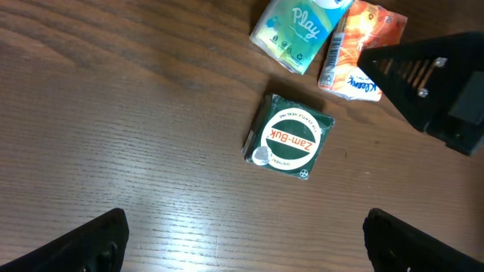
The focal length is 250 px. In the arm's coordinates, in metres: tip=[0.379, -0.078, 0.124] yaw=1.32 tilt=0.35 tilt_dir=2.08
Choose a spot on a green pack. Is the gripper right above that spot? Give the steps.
Green pack: at (291, 128)
Spot straight below the gripper: (205, 142)
Error right in the image ≈ 0.069 m
Error up in the image ≈ 0.016 m
Image right, in the arm's axes = (cos(yaw), sin(yaw)) = (cos(1.32), sin(1.32)) = (0.248, 0.969)
Image up, in the arm's axes = (-sin(yaw), cos(yaw)) = (-0.969, 0.248)
Move = error right · image right + error up · image up = 0.069 · (0.248, 0.969) + 0.016 · (-0.969, 0.248) = (0.002, 0.071) m
New position = tip + move = (0.379, -0.078) + (0.002, 0.071) = (0.381, -0.007) m
Length of the move = √(0.002² + 0.071²) = 0.071 m
Lined up (within 0.02 m)? 0.071 ≥ 0.02, so no
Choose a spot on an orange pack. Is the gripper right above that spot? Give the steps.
Orange pack: at (370, 29)
Spot straight below the gripper: (205, 142)
Error right in the image ≈ 0.133 m
Error up in the image ≈ 0.097 m
Image right, in the arm's axes = (cos(yaw), sin(yaw)) = (cos(1.32), sin(1.32)) = (0.248, 0.969)
Image up, in the arm's axes = (-sin(yaw), cos(yaw)) = (-0.969, 0.248)
Move = error right · image right + error up · image up = 0.133 · (0.248, 0.969) + 0.097 · (-0.969, 0.248) = (-0.061, 0.153) m
New position = tip + move = (0.379, -0.078) + (-0.061, 0.153) = (0.318, 0.075) m
Length of the move = √((-0.061)² + 0.153²) = 0.165 m
Lined up (within 0.02 m)? 0.165 ≥ 0.02, so no
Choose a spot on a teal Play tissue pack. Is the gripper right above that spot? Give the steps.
Teal Play tissue pack: at (298, 22)
Spot straight below the gripper: (205, 142)
Error right in the image ≈ 0.067 m
Error up in the image ≈ 0.098 m
Image right, in the arm's axes = (cos(yaw), sin(yaw)) = (cos(1.32), sin(1.32)) = (0.248, 0.969)
Image up, in the arm's axes = (-sin(yaw), cos(yaw)) = (-0.969, 0.248)
Move = error right · image right + error up · image up = 0.067 · (0.248, 0.969) + 0.098 · (-0.969, 0.248) = (-0.078, 0.089) m
New position = tip + move = (0.379, -0.078) + (-0.078, 0.089) = (0.301, 0.011) m
Length of the move = √((-0.078)² + 0.089²) = 0.118 m
Lined up (within 0.02 m)? 0.118 ≥ 0.02, so no
